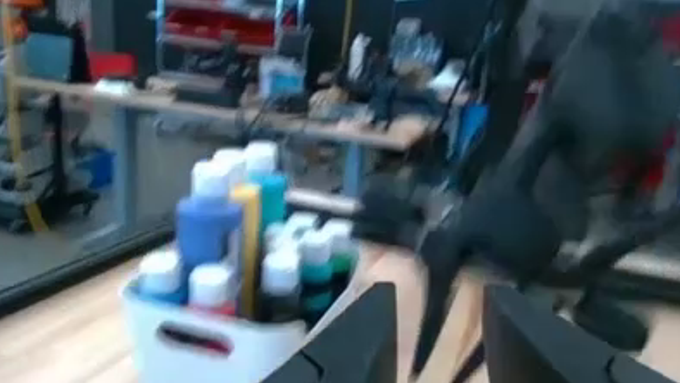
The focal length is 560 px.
Input: how much do we shift the wrist sideways to center the fingers on the large blue bottle at pixel (x=207, y=216)
A) left: 0.145 meters
B) right: 0.145 meters
Output: A
Input: how far ahead of the gripper tips is the large blue bottle at pixel (x=207, y=216) along its axis
A) 0.286 meters
B) 0.615 meters
Output: A
